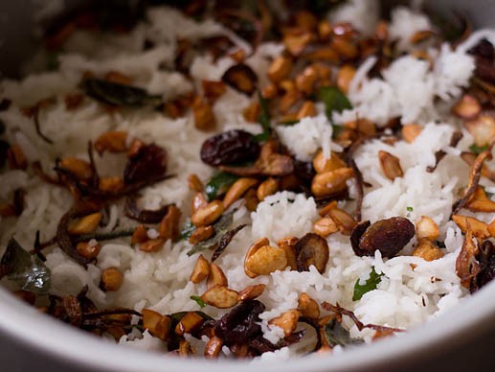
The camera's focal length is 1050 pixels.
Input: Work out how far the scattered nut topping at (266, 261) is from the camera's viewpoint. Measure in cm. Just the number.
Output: 33.2
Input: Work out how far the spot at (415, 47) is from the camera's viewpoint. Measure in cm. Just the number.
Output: 40.8
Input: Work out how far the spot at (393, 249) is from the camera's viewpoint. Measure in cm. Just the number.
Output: 33.5
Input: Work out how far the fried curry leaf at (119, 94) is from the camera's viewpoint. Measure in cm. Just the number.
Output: 39.1
